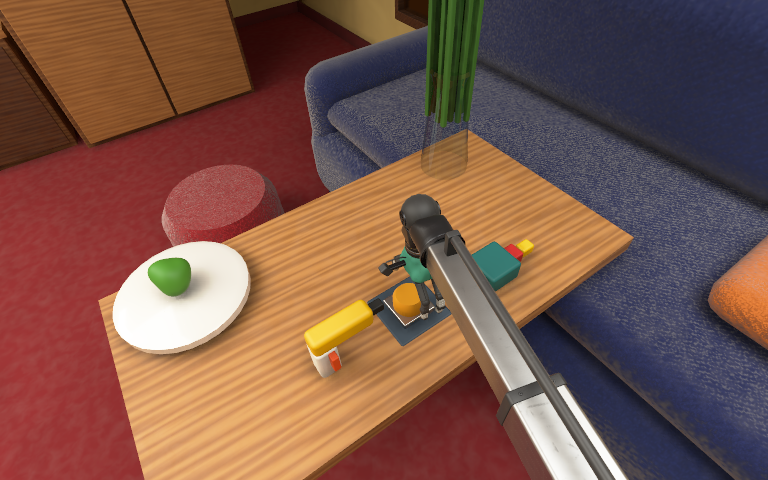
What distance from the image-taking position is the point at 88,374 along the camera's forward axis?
1.68 m

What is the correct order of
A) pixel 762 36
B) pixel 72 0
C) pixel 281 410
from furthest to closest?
pixel 72 0
pixel 762 36
pixel 281 410

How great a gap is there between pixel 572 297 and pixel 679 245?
1.252 feet

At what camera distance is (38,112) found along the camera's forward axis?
255.9 cm

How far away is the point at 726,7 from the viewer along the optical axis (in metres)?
1.10

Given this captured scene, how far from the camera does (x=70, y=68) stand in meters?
2.43

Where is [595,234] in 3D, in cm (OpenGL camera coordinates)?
(57.5, 1.5, -112.3)

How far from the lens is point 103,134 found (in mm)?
2744

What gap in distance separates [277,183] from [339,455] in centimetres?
189.3

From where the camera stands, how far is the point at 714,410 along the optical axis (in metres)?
0.88

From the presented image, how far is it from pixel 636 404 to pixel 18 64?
133.01 inches

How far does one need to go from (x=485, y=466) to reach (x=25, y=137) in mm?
3188

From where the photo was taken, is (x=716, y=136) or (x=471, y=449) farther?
(x=471, y=449)

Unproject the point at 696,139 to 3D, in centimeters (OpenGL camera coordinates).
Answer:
(97.5, 31.4, -129.0)

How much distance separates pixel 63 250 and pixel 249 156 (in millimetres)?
1112

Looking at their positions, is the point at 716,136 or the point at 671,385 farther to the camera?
the point at 716,136

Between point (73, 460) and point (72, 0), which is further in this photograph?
point (72, 0)

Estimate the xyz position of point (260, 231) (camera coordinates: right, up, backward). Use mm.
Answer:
(-354, 24, -1184)

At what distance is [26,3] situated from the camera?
2.17m

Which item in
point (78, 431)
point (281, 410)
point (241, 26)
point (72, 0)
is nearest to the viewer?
point (281, 410)

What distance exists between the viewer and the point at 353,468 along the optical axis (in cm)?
141.2

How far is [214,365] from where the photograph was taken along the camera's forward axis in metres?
0.91

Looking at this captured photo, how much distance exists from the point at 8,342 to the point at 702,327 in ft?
8.36
